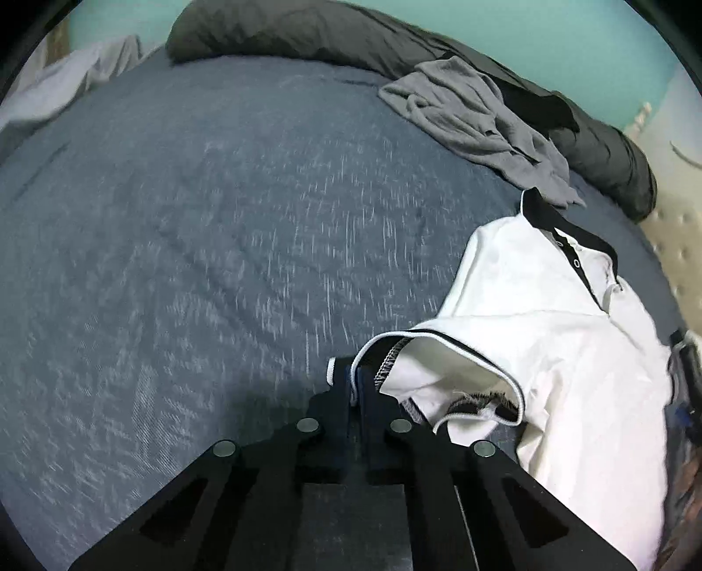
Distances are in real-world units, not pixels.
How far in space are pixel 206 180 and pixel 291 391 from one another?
0.594ft

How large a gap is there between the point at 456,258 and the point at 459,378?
11.1cm

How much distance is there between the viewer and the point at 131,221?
14.9 cm

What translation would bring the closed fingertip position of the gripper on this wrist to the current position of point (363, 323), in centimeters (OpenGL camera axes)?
(0.7, 2.2, -2.6)

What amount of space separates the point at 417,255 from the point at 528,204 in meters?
0.222

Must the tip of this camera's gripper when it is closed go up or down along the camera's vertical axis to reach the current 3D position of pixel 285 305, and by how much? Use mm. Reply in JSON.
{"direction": "up", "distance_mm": 32}

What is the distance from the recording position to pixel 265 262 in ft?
0.525

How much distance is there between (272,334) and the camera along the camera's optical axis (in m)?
0.138

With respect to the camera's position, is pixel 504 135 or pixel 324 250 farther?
pixel 504 135

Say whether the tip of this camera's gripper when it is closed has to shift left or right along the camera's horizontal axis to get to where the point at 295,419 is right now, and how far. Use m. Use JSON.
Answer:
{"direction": "left", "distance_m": 0.026}

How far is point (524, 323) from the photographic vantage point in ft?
0.484

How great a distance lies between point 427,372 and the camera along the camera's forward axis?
0.132 metres

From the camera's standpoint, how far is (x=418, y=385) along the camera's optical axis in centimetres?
13.4

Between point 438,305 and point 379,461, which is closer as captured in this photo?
point 379,461

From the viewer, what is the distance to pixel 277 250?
0.167 metres

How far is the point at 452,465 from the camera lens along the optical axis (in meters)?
0.063

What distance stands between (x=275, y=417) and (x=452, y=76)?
64.1cm

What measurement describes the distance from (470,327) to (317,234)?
115 mm

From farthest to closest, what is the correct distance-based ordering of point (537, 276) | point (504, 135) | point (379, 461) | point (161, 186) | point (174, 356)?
1. point (504, 135)
2. point (537, 276)
3. point (161, 186)
4. point (174, 356)
5. point (379, 461)

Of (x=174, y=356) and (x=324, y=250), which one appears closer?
(x=174, y=356)

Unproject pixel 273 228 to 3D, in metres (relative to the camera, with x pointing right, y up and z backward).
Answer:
(-0.053, 0.049, -0.176)

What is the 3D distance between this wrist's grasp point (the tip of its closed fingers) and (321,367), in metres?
0.016

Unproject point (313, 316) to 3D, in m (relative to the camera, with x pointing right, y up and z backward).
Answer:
(-0.021, -0.009, -0.150)

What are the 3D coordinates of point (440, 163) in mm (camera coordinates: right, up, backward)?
(111, 171, -295)

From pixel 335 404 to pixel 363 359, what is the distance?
39 millimetres

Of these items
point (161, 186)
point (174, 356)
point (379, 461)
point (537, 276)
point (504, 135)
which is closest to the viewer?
point (379, 461)

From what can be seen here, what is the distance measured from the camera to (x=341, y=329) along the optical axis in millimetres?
150
